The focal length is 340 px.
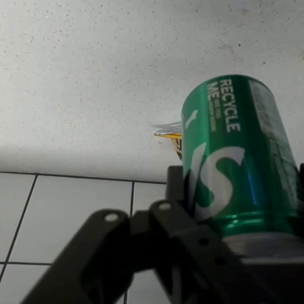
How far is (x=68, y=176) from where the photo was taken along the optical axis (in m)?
0.747

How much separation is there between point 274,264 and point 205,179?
5.6 centimetres

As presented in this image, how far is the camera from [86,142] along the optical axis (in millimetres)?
680

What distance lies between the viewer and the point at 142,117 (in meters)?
0.636

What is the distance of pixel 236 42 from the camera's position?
53.0 cm

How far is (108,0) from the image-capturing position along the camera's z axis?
0.492 m

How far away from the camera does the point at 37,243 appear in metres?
0.627

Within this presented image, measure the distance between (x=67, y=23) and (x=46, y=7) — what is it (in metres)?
0.035

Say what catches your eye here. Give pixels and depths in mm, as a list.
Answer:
- can (237, 136): 150 mm

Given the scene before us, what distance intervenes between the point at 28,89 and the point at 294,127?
1.620 ft

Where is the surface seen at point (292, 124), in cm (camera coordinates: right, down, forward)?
(27.2, -5.3, 64.1)

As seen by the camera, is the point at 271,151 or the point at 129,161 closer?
the point at 271,151

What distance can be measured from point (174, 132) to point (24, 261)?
34.3 cm

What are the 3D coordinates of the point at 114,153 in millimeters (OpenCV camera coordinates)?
(-76, 3, 699)

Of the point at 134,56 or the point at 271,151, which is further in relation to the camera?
the point at 134,56

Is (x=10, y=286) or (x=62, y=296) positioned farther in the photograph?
(x=10, y=286)

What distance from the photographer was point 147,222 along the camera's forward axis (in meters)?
0.124

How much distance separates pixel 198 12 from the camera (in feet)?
1.639
